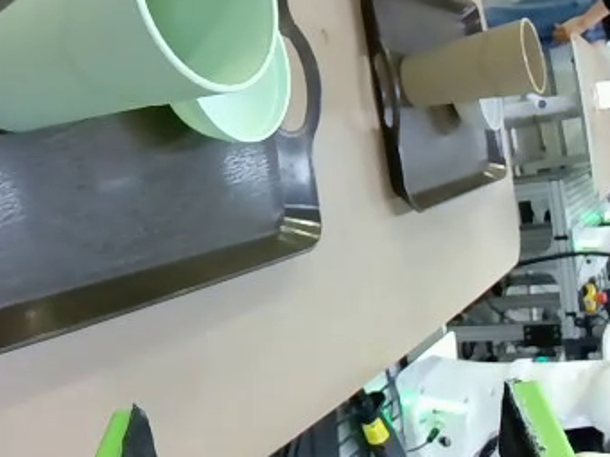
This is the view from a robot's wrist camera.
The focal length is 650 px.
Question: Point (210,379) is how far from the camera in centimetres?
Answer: ~46.5 centimetres

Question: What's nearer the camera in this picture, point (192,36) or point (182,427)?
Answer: Point (192,36)

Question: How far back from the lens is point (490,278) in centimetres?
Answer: ~98.7 centimetres

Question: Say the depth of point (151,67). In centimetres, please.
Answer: ~23.2 centimetres

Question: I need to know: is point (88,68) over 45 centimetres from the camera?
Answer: Nope

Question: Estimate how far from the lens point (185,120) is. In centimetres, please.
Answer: ~42.1 centimetres

